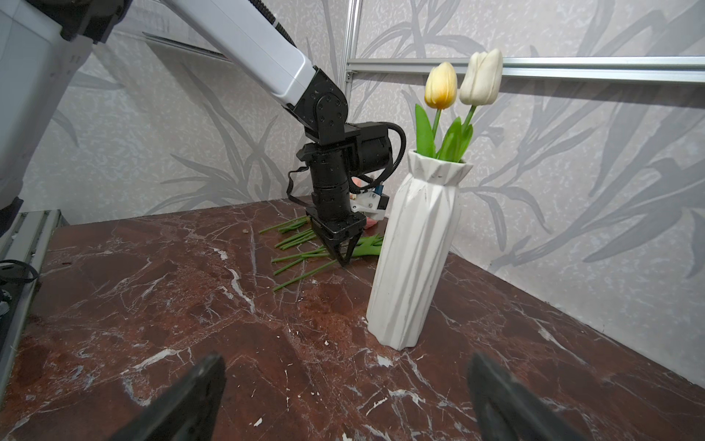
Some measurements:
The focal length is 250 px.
Input: Mirror this picture across its horizontal midline: is the white tulip at pixel (x=483, y=77) now right or left of centre?
Output: right
Input: Suppose the white vase at pixel (x=424, y=216) stays put and the gripper edges right from the camera's view. Does the gap between them shrink?
Output: yes
Input: Turn the image a quarter turn counterclockwise. Which of the white vase at pixel (x=424, y=216) or the yellow tulip at pixel (x=441, y=83) would then be further left?
Output: the yellow tulip
